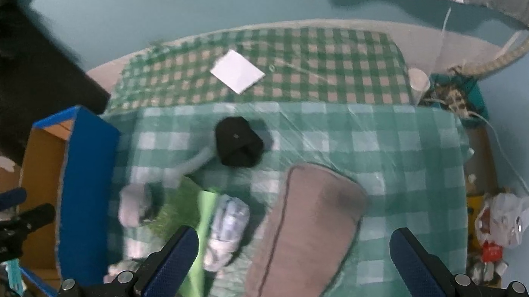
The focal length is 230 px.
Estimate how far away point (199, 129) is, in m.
0.33
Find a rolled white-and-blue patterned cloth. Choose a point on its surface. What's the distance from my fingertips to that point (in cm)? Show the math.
Where the fingertips would meet: pixel (295, 227), depth ≈ 12.9 cm
Rolled white-and-blue patterned cloth: pixel (229, 221), depth ≈ 24.3 cm
Ahead = object depth - fingertip depth = 24.3 - 12.9 = 11.4 cm
Right of the fingertips ≈ -7.1 cm
Down from the fingertips ≈ 2.7 cm
Distance = sqrt(ahead^2 + right^2 + down^2) = sqrt(11.4^2 + (-7.1)^2 + 2.7^2) = 13.7 cm
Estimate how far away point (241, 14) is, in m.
0.70
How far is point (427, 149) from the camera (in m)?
0.30
